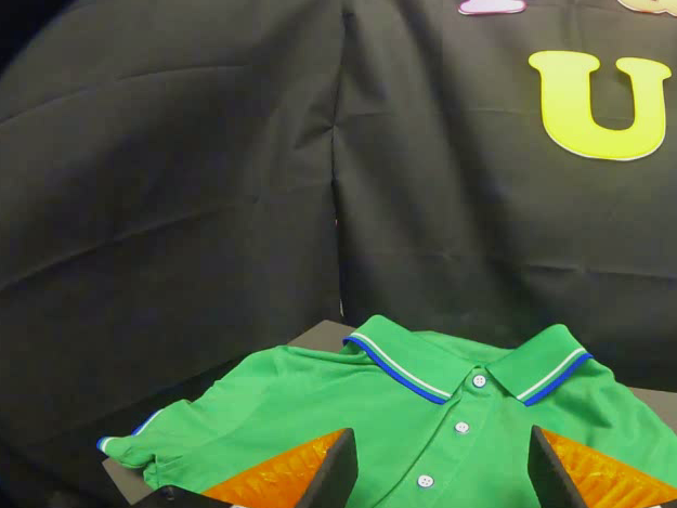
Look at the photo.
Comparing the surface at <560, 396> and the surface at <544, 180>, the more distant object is the surface at <544, 180>.
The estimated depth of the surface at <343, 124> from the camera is eighty-six centimetres.
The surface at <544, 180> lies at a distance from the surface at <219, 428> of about seventy-six centimetres.
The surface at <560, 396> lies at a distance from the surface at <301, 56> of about ninety-five centimetres.
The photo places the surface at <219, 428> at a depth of twenty-two centimetres.
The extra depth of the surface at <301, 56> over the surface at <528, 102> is thirteen centimetres.
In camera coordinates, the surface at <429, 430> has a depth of twenty centimetres.
